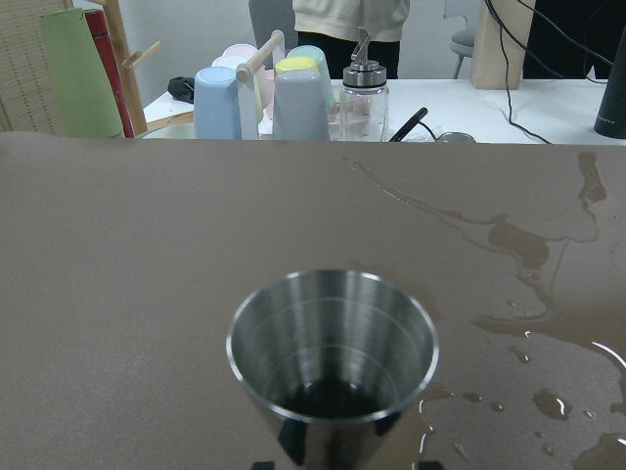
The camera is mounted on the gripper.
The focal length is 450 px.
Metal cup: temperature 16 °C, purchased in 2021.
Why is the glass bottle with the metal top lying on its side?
The glass bottle with the metal top is actually standing upright.
Please tell me whether point (196, 129) or the small steel cup seen at (333, 357) is farther from the camera.
point (196, 129)
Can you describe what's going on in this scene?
A shiny metal cup is in the foreground in front of a brown tabletop that has water spilled across its right side. Behind it is a white surface with pastel cups on a rack, a glass bottle with a metal top and some black cables. Part of a person in a light top and dark trousers is visible at the back.
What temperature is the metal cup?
16 °C
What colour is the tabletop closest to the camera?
Greyish brown
